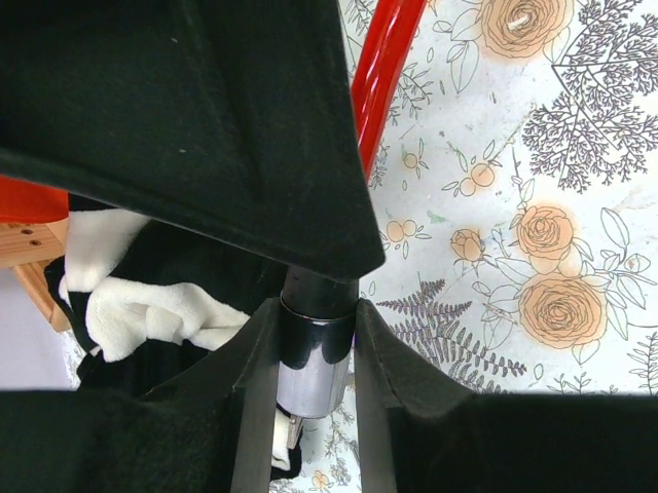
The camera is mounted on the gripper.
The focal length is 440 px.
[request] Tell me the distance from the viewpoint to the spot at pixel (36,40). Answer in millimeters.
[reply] about 64 mm
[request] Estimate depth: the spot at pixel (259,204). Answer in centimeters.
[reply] about 8.9 cm
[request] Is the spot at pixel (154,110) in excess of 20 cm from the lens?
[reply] no
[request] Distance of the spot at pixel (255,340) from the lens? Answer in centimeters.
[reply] about 10.4 cm
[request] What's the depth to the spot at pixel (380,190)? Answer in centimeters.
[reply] about 27.0 cm
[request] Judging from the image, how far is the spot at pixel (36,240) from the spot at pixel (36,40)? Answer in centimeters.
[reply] about 52.3 cm
